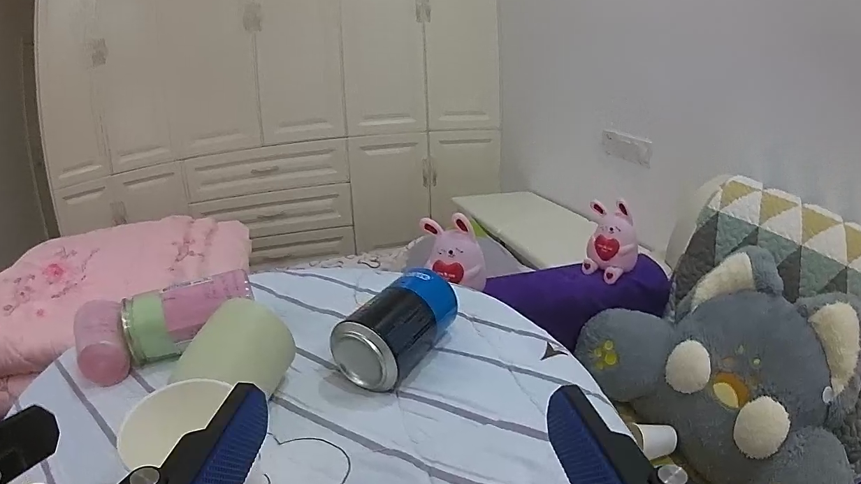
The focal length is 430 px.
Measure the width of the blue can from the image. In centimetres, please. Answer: 6.1 centimetres
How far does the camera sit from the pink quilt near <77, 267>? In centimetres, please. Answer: 100.3 centimetres
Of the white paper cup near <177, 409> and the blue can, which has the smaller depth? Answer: the white paper cup
